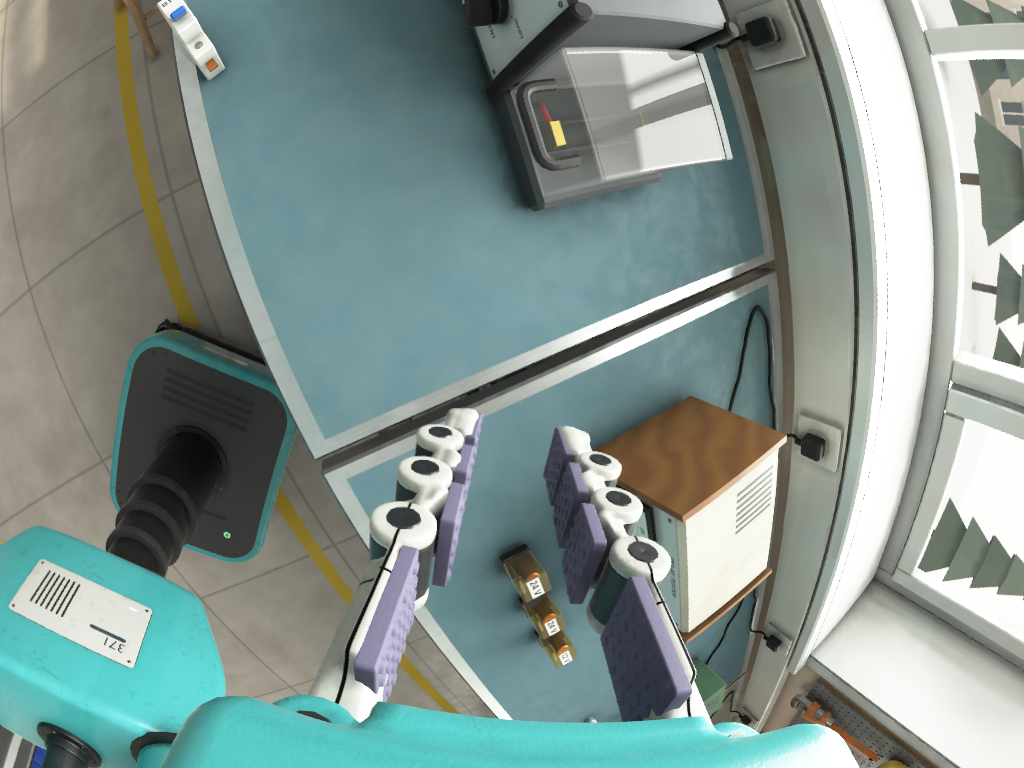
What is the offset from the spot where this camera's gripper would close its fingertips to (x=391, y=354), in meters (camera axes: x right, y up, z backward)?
(-0.105, 0.055, -0.213)

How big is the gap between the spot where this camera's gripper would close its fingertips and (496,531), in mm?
332

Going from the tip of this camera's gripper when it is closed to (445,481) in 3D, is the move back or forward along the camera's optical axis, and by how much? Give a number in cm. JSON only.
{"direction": "back", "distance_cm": 3.9}

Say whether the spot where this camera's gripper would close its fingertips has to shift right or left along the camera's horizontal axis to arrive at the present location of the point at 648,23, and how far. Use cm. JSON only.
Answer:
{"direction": "right", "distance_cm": 9.4}

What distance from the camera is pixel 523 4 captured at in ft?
0.727

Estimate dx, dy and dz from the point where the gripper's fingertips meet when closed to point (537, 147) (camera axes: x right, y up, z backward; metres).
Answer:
(0.016, 0.188, -0.110)

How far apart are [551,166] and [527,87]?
60 mm

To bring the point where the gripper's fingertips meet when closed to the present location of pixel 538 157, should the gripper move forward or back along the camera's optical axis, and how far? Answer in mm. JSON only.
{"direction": "forward", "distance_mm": 114}

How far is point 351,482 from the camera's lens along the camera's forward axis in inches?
14.74

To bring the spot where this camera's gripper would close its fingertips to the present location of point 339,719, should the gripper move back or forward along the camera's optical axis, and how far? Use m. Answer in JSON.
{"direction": "back", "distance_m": 0.106}

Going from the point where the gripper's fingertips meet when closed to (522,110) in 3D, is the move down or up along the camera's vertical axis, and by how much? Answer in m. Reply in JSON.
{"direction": "up", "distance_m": 0.213}

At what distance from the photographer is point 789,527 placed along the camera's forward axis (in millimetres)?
689

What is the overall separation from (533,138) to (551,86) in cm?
4.5

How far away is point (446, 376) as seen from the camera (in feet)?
1.262

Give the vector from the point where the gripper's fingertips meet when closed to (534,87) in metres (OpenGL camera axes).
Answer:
(0.014, 0.231, -0.097)

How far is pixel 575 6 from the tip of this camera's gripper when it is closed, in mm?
255

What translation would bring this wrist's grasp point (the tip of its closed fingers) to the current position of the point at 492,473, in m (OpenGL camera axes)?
(-0.021, -0.062, -0.283)

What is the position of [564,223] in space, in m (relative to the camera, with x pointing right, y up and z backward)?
(0.050, 0.154, -0.389)

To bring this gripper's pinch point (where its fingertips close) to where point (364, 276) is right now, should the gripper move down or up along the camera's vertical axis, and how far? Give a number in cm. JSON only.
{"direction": "up", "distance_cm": 11.8}
